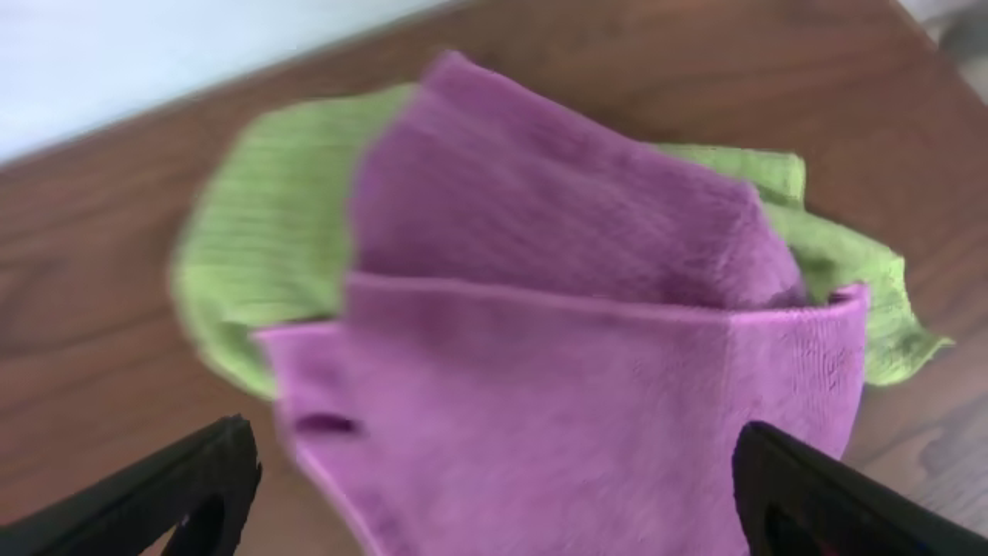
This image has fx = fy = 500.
(1) Along the direction of approach, how far does the purple folds at [571, 402] lie ahead of the tips, in meters?
Solution: 0.083
(2) left/right distance from the fingertips to the purple folds at [571, 402]
(Unit: meters) Positive means left.
Solution: -0.031
